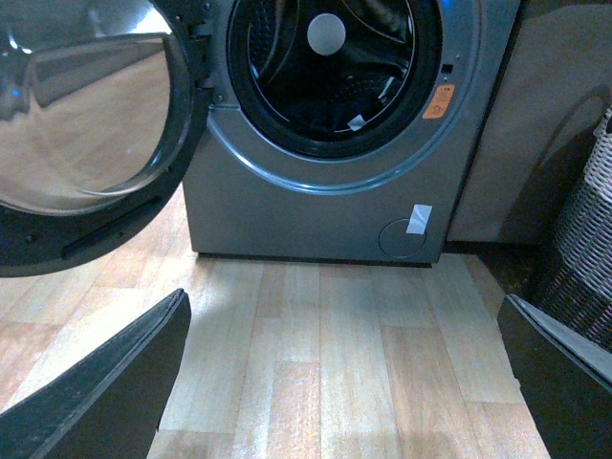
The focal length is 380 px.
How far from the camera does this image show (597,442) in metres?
0.072

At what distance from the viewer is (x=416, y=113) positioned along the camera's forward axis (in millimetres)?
749

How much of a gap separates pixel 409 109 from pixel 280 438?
0.644m

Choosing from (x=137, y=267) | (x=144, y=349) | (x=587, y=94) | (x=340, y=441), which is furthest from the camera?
(x=137, y=267)

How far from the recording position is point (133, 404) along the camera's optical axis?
0.075 m

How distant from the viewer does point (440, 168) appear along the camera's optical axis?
82.3cm

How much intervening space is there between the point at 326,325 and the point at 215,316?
0.237 metres

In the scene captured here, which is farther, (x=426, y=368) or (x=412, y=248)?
(x=412, y=248)

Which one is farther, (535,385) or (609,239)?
(609,239)

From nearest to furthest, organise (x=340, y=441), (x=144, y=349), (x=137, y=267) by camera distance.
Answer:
1. (x=144, y=349)
2. (x=340, y=441)
3. (x=137, y=267)

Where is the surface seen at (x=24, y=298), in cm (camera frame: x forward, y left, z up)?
(82.1, 61.1, -13.9)

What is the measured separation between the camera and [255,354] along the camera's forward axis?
0.742 metres

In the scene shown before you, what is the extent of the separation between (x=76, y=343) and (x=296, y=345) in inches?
16.91

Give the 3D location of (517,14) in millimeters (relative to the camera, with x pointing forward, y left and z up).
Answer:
(674, -378, 393)

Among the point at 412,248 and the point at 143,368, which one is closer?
the point at 143,368

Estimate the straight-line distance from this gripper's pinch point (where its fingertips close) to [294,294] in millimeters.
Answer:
796

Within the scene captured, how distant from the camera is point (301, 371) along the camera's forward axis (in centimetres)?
71.7

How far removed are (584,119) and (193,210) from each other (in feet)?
2.846

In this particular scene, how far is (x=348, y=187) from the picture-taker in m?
0.835

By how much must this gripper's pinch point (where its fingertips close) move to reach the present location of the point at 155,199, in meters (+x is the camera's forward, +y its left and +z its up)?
(0.522, 0.256, 0.077)

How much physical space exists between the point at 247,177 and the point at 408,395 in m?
0.550

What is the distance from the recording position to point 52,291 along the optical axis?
0.844 meters

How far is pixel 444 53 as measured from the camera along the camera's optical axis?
2.204 feet

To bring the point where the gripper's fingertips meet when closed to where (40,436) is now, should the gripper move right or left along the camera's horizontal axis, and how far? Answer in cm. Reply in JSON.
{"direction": "left", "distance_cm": 5.0}

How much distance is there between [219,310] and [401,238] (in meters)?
0.463

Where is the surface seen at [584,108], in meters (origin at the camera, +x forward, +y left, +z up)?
(0.761, -0.562, 0.255)

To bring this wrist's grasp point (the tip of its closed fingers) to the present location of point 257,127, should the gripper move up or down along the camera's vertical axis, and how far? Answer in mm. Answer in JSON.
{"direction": "up", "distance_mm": 238}
